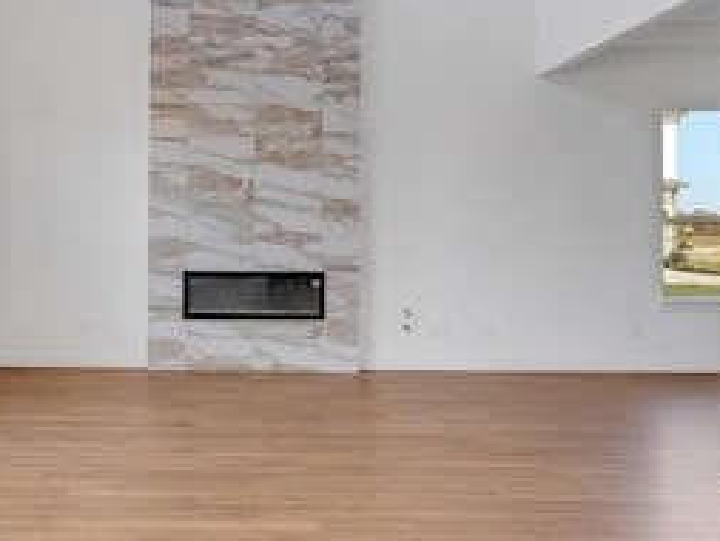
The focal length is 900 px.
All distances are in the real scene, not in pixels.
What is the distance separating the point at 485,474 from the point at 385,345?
3164 mm

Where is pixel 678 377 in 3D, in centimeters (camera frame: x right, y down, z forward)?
(261, 87, 790)

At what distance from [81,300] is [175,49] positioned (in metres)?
2.32

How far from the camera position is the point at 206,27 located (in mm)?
7595

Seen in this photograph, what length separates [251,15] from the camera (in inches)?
301

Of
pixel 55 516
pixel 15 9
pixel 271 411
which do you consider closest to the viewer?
pixel 55 516

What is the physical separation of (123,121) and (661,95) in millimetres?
4658

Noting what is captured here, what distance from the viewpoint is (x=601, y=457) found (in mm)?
5247

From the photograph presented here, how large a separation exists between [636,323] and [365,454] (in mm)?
3773

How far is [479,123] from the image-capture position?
793cm

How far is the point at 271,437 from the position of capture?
5.49 meters

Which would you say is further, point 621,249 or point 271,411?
point 621,249

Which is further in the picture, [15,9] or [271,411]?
[15,9]

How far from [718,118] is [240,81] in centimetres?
420

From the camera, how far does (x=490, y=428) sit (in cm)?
588

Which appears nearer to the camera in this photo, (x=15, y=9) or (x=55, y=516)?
(x=55, y=516)

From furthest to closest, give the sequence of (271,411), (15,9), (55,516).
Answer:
1. (15,9)
2. (271,411)
3. (55,516)

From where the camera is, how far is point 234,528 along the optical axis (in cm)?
385

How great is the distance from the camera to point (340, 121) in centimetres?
773

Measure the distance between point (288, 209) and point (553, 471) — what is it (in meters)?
3.59

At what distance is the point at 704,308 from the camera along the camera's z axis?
8.10 metres

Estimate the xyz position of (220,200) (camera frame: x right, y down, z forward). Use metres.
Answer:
(-1.23, -0.61, 7.67)

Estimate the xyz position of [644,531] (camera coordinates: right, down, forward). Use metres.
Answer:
(1.18, 1.09, 4.04)
